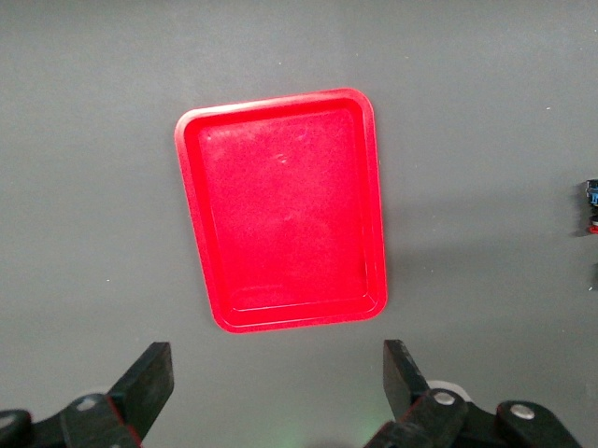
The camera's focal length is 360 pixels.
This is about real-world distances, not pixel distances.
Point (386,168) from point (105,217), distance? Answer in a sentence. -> It's about 42.1 cm.
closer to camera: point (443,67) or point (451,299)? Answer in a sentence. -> I'd say point (443,67).
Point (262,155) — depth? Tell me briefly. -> Roughly 51.3 cm.
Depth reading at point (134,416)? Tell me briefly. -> Roughly 11.8 cm from the viewpoint.
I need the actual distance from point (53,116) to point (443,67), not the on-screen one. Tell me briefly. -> Just about 53.9 cm.
